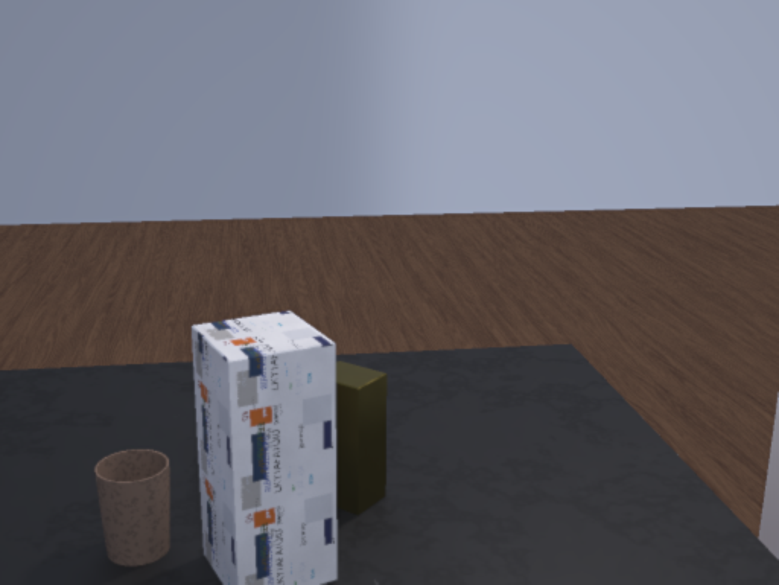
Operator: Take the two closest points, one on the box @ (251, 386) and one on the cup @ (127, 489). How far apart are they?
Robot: 21 mm.
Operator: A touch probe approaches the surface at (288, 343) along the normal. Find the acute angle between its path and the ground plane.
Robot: 88 degrees.
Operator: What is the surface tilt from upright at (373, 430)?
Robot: 0 degrees.
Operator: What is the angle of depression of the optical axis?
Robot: 17 degrees.
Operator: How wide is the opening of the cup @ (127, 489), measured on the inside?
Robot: 42 mm.
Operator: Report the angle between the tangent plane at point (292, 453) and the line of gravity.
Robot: 0 degrees.
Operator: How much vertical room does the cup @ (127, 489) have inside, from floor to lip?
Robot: 57 mm.
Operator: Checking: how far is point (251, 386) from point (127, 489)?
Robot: 123 mm.
